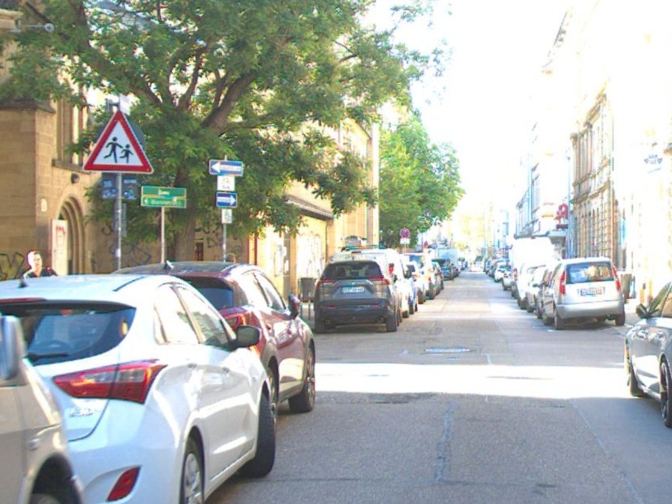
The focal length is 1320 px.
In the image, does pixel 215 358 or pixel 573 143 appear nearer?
pixel 215 358

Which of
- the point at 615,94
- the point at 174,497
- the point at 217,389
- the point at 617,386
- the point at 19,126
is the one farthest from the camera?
the point at 615,94

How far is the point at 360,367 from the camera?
1906cm

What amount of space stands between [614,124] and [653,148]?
1247 centimetres

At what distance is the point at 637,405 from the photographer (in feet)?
46.2

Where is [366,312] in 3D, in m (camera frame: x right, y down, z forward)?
(0.68, 1.29, 29.69)

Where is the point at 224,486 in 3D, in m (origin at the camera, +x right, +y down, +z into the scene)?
(-0.66, 1.35, 8.11)

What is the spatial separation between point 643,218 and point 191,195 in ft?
62.1

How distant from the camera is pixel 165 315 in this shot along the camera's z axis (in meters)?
7.45

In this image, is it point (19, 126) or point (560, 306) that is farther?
point (19, 126)

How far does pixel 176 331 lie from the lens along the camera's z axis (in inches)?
292

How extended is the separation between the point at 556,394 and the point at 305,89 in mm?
17109

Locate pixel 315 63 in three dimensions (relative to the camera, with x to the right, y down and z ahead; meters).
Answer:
(-0.45, -4.10, 30.53)

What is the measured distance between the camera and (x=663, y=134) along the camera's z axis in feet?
129

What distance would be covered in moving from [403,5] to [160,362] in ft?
100

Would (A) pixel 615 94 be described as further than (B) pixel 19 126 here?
Yes

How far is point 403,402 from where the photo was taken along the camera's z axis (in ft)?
48.3

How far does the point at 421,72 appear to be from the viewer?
37.8m

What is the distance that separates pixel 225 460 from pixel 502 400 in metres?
7.08

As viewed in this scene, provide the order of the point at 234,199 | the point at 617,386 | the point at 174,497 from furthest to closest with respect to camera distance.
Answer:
1. the point at 234,199
2. the point at 617,386
3. the point at 174,497

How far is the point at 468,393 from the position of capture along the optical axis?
15.4m

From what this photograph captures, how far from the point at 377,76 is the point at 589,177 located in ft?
111

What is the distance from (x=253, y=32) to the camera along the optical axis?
26186 millimetres
